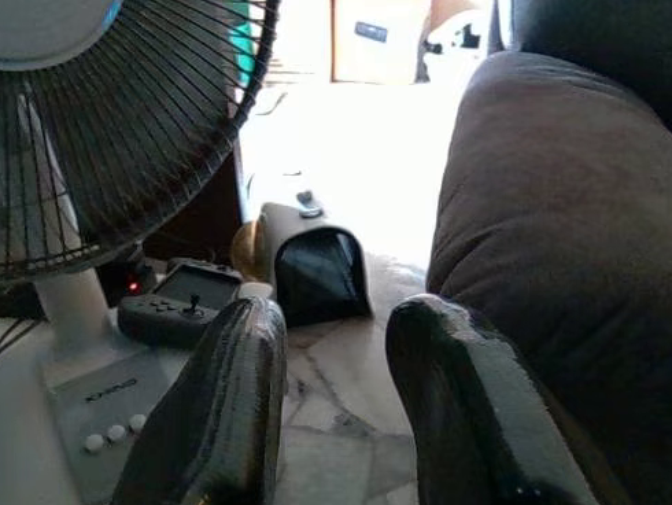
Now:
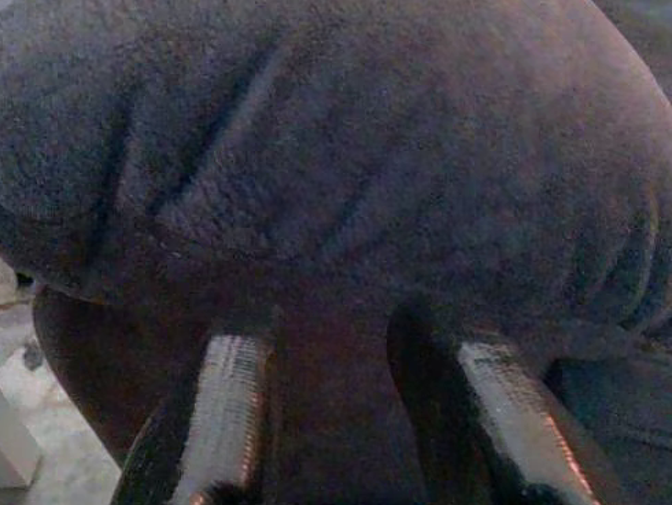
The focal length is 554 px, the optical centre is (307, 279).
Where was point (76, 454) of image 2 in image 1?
[315, 472]
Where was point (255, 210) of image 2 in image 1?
[604, 366]
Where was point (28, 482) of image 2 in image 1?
[281, 482]
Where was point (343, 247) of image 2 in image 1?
[638, 387]
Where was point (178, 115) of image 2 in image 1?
[580, 324]
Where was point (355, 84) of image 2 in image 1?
[658, 324]
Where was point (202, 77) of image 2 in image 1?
[593, 312]
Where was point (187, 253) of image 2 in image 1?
[563, 375]
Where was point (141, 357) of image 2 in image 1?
hidden
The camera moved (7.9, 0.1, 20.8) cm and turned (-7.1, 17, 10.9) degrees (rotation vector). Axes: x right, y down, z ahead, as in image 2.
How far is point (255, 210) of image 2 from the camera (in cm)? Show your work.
In image 1: (604, 366)
Lens distortion: small
Without the rotation = (604, 366) rotated by (7.1, -17, -10.9) degrees = (420, 255)
Shift in x = 420 - 255 = 165 px
Pixels from centre = 420 - 307 = 113 px
Depth = (focal length × move right - pixels from centre × move ahead) / shift = (554 × 7.9 - 113 × 20.8) / 165 = (4376.6 - 2350.4) / 165 = 2026.2 / 165 = 12.3 cm
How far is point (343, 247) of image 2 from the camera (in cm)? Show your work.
In image 1: (638, 387)
Lens distortion: small
Without the rotation = (638, 387) rotated by (7.1, -17, -10.9) degrees = (448, 267)
Shift in x = 448 - 343 = 105 px
Pixels from centre = 448 - 307 = 141 px
Depth = (focal length × move right - pixels from centre × move ahead) / shift = (554 × 7.9 - 141 × 20.8) / 105 = (4376.6 - 2932.8) / 105 = 1443.8 / 105 = 13.8 cm
